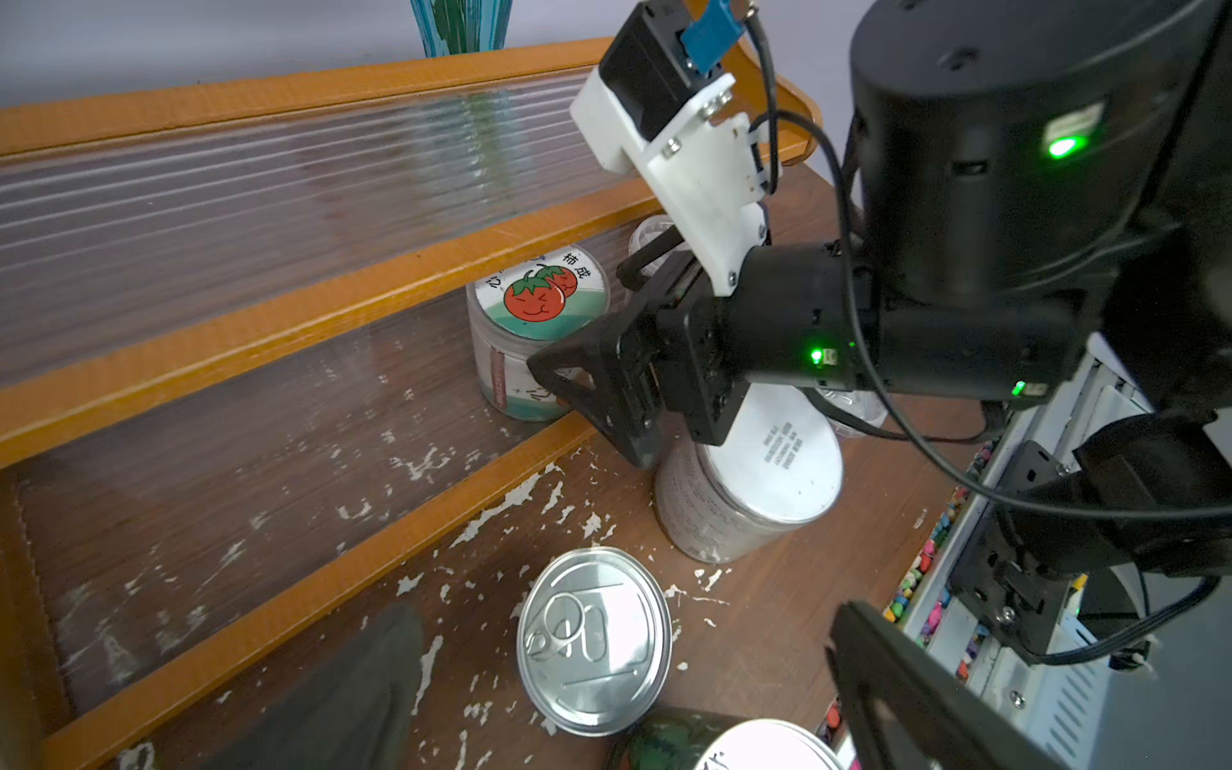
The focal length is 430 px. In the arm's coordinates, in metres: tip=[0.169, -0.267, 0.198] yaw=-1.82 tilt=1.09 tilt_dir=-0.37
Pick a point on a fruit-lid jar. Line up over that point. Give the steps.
Fruit-lid jar: at (539, 296)
Spot straight below the gripper: (558, 663)
Error right in the image ≈ -0.030 m
Error up in the image ≈ 0.165 m
Image right, in the arm's axes = (cos(yaw), sin(yaw)) = (cos(-1.82), sin(-1.82)) = (-0.247, -0.969)
Image up, in the arm's axes = (-sin(yaw), cos(yaw)) = (0.969, -0.247)
Move = error right * image right + error up * image up = -0.030 * (-0.247, -0.969) + 0.165 * (0.969, -0.247) = (0.167, -0.012) m
Target = tip + move = (0.169, -0.267) + (0.167, -0.012) = (0.336, -0.279) m
Distance to move = sqrt(0.167^2 + (-0.012)^2) = 0.167 m
Lined up to begin with (within 0.02 m)? 0.167 >= 0.02, so no
